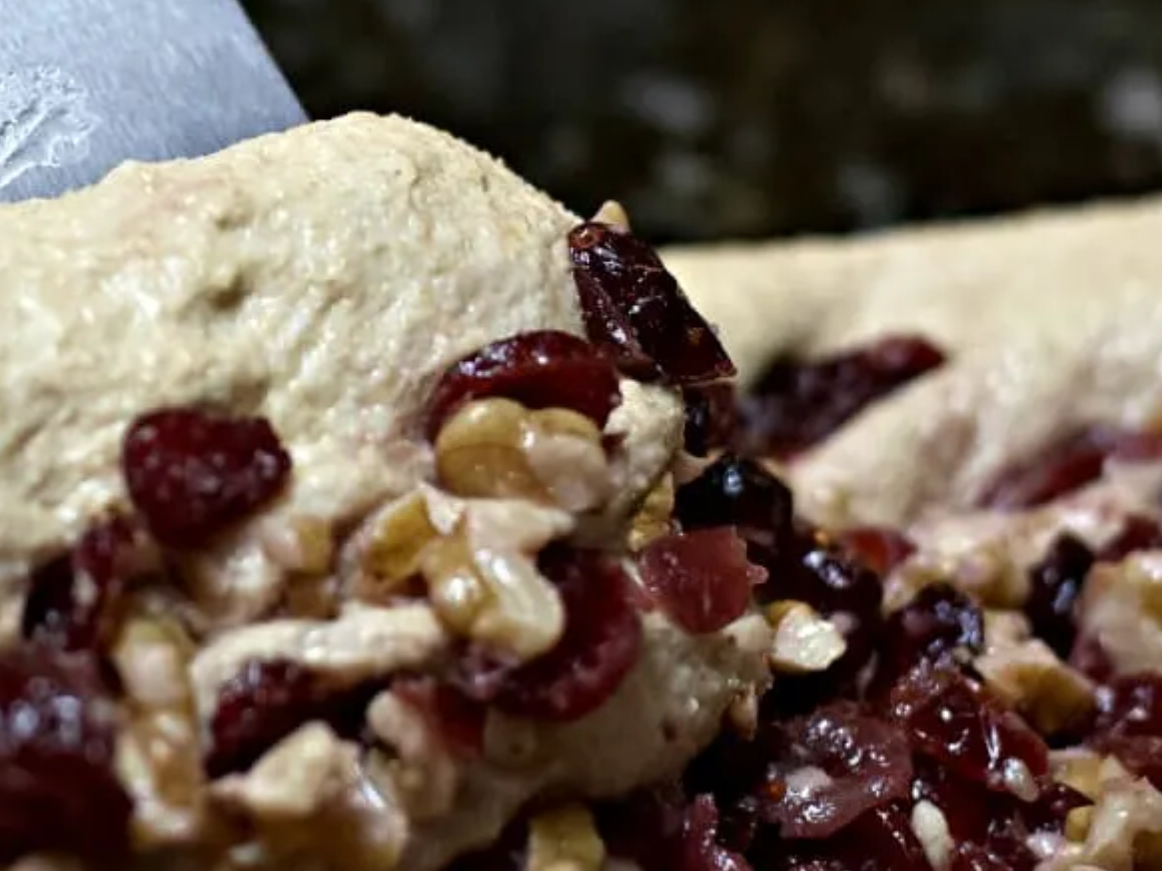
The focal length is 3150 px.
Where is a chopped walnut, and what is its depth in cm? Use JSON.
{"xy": [326, 648], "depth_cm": 22.5}
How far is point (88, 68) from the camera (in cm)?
26.9
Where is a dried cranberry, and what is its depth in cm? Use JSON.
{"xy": [14, 754], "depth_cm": 21.6}
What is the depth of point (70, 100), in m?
0.27
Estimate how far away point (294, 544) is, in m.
0.23
